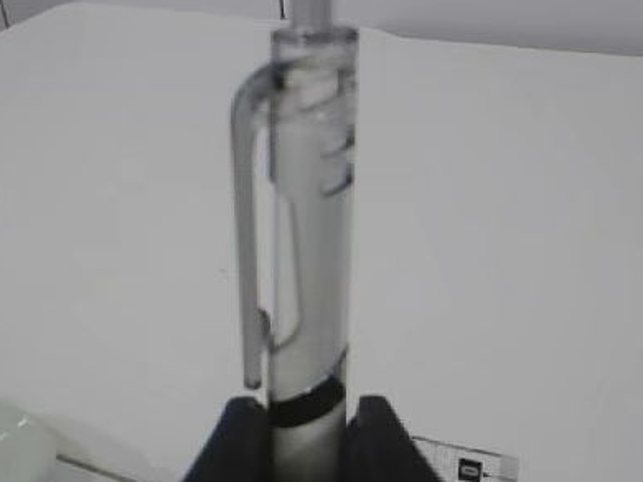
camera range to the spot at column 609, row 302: 43.9 centimeters
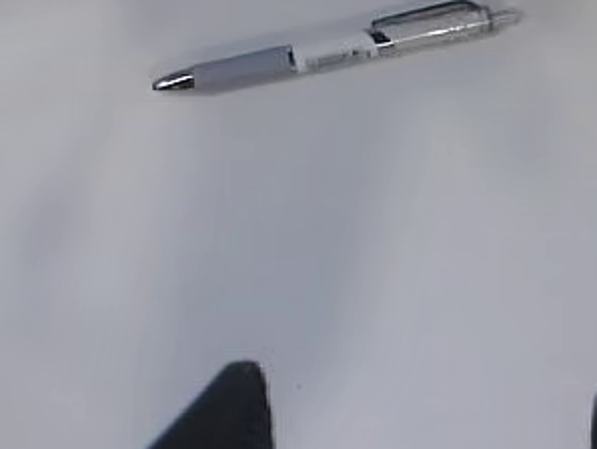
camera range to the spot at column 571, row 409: 39.1 centimeters
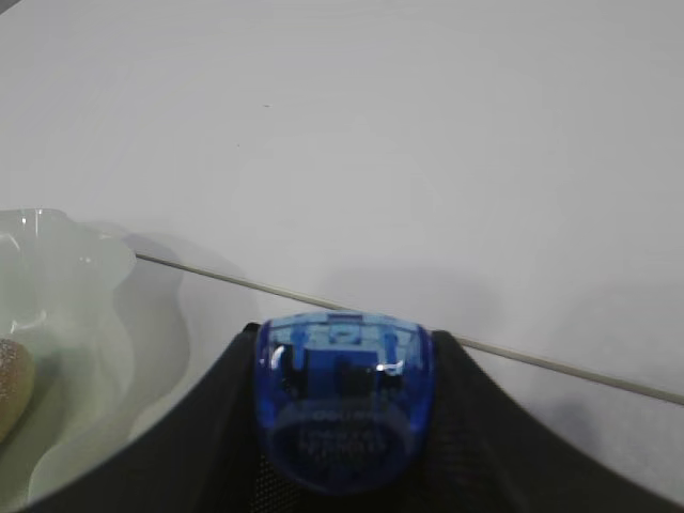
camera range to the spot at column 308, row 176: 35.6 centimeters
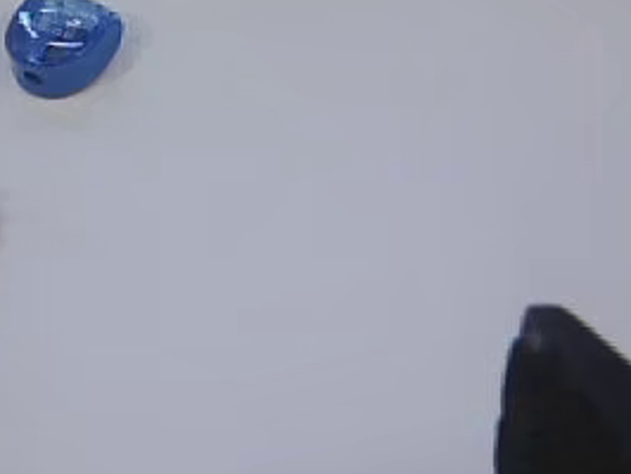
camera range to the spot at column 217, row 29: 42.9 centimeters
